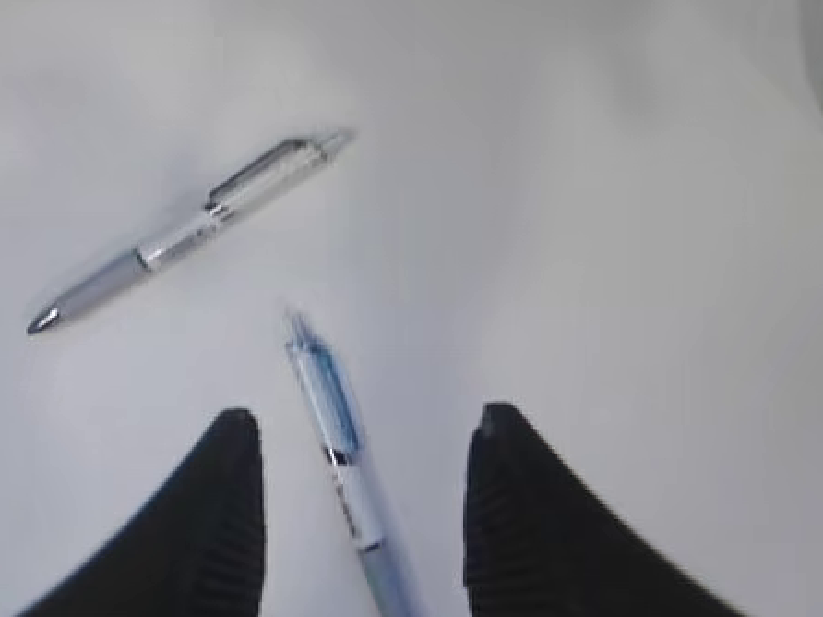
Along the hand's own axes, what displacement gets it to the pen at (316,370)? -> Left 0.013 m, down 0.117 m, forward 0.200 m.
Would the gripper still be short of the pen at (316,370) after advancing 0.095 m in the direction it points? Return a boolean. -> True
